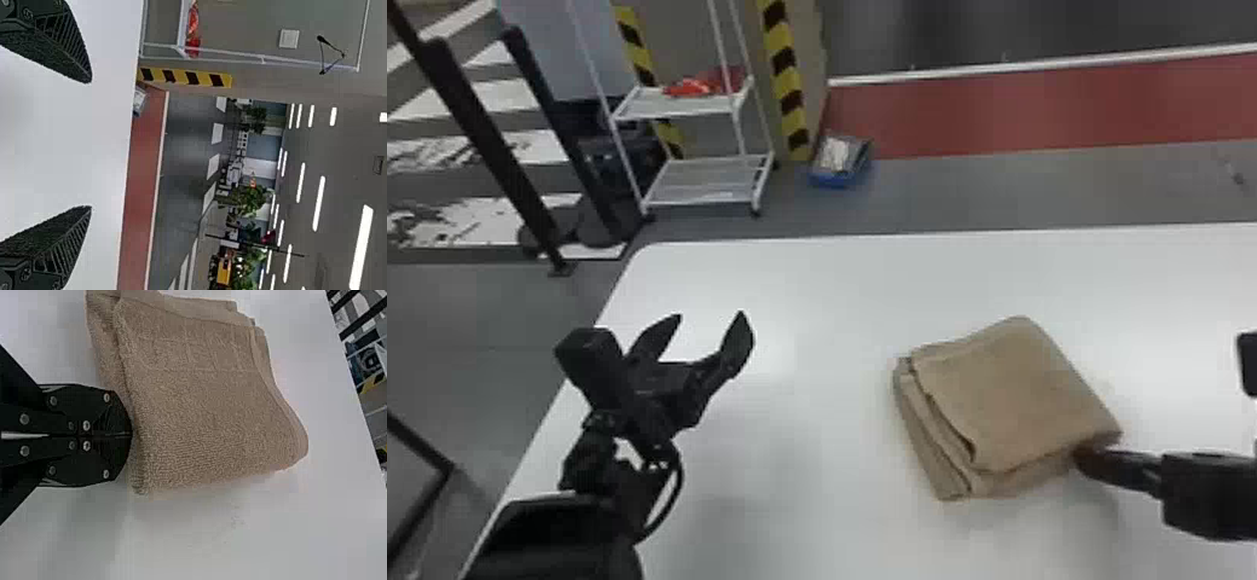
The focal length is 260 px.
Prompt: Which is farther out, pixel [39, 508] or pixel [112, 361]?
Response: Pixel [112, 361]

Prompt: Pixel [243, 554] from the towel near [202, 404], distance? (Unit: millimetres)
Response: Approx. 139 millimeters

Prompt: distance camera the towel near [202, 404]
(Unit: millimetres)
Response: Approx. 244 millimeters

Prompt: What's the 3D distance pixel [169, 337] to pixel [340, 494]? (Unit: millimetres)
Response: Approx. 280 millimeters

Prompt: In terms of distance from the camera, does pixel [224, 533] exceed pixel [218, 364]?
Response: Nope

Prompt: Need to know the nearer one: pixel [340, 494] or pixel [243, 554].
Response: Pixel [243, 554]

Prompt: Pixel [169, 337] — depth? (Unit: millimetres)
Response: Approx. 259 millimeters

Prompt: Pixel [39, 508] and pixel [218, 364]: distance? (Unit: millimetres)
Response: Approx. 202 millimeters

